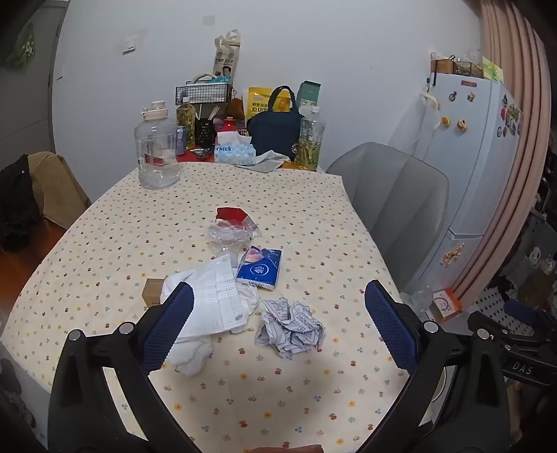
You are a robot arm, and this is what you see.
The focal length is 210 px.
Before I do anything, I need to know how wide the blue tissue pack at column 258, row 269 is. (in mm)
59 millimetres

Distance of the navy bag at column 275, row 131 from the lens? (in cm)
73.7 centimetres

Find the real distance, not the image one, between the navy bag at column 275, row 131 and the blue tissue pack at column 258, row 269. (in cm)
60.3 centimetres

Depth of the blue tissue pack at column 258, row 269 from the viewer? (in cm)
28.7 centimetres

